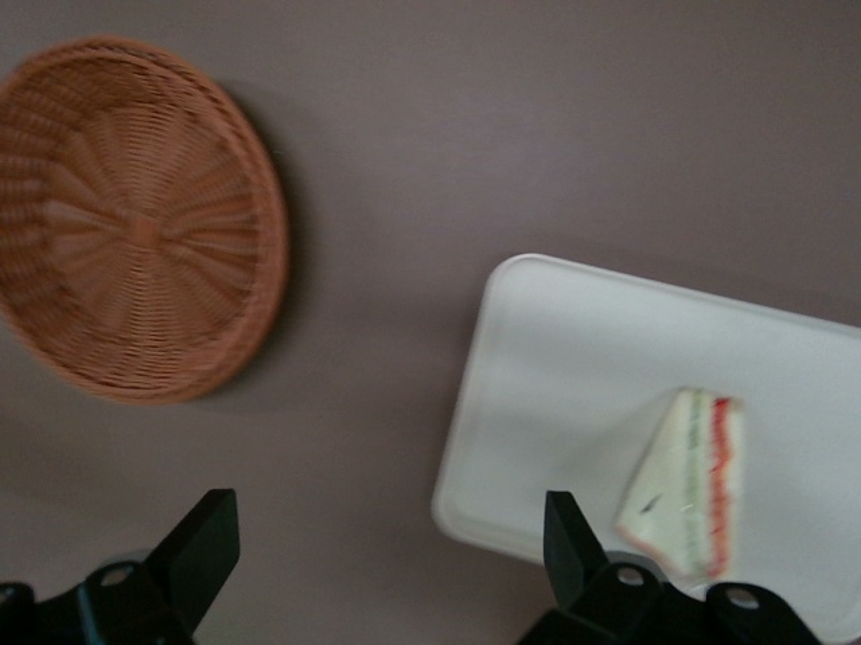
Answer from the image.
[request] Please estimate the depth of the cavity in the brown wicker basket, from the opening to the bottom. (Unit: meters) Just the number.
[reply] 0.044
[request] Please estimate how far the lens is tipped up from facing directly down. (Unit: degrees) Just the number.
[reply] 14
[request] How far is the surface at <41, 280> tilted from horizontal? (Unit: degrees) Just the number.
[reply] 46
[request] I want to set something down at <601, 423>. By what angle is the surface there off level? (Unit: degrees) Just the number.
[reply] 0
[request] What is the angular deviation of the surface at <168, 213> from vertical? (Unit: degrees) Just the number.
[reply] 88
